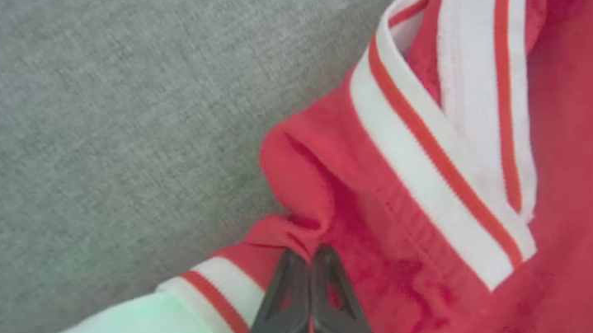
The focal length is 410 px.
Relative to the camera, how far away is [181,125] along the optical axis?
0.421ft

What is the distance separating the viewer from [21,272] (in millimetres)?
124

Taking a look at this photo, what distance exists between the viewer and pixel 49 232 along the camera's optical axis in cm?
12.4

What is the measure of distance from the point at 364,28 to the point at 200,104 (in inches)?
2.33

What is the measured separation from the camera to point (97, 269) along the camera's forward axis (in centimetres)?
12.7

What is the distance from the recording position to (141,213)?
0.128 m

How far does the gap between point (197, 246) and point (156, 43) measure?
0.210 ft

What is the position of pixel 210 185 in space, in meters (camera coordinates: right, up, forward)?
(-0.027, -0.006, 0.131)

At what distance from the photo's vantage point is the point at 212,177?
131 millimetres

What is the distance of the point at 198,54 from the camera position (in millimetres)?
128

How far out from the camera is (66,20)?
12.3cm

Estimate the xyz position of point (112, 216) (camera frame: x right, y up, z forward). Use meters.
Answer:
(-0.057, -0.016, 0.127)

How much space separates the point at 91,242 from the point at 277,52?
0.083 metres

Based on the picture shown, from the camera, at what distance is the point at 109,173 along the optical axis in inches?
4.96

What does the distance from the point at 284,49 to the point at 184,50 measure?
1.22 inches

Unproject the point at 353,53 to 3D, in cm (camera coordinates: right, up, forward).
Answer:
(1.9, 3.8, 13.6)

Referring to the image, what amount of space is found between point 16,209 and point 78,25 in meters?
0.058

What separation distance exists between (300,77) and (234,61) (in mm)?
21
